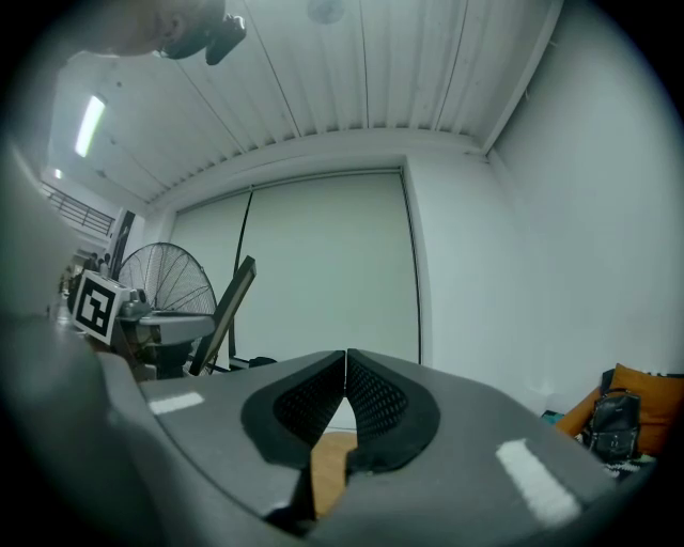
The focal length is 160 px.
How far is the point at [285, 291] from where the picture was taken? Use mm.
1357 mm
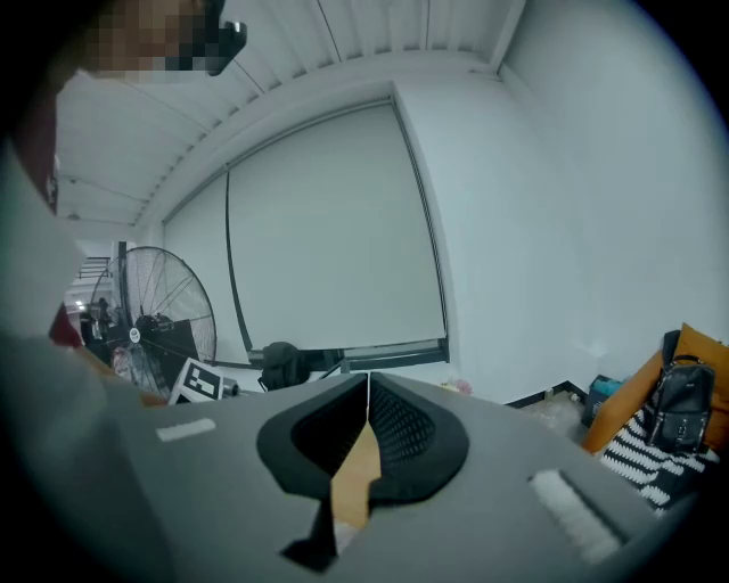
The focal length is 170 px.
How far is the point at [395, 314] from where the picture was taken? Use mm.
1133 mm
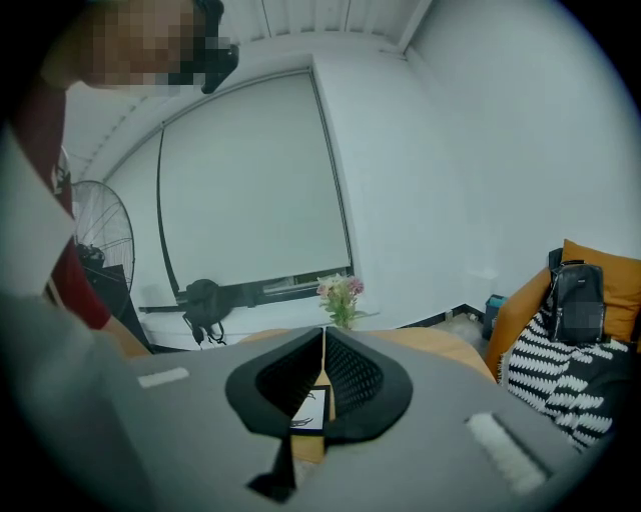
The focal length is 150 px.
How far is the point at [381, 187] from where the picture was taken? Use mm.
883 mm
